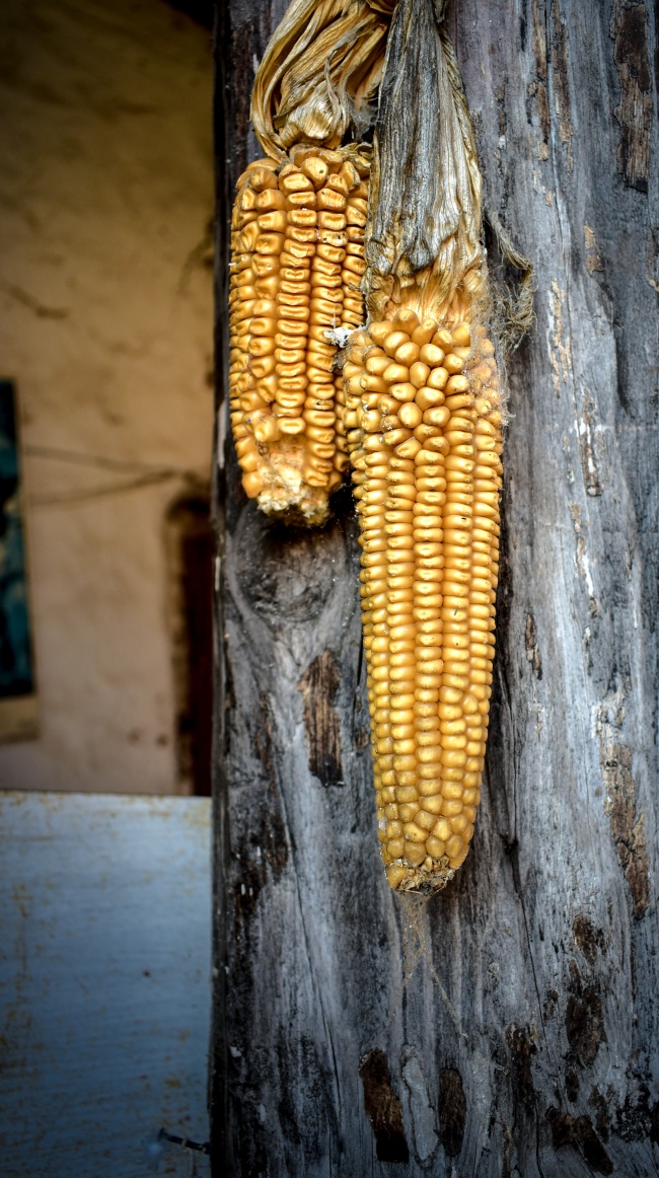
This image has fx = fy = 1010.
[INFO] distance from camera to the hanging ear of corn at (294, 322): 0.333 metres
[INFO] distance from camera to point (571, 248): 0.365 metres
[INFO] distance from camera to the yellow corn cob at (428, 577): 0.310 metres
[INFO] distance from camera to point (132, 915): 0.478 metres
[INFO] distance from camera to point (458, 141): 0.337 metres
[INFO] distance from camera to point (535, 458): 0.365 metres
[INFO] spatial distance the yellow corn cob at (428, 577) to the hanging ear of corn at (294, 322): 0.096 metres
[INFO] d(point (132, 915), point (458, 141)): 0.360 metres
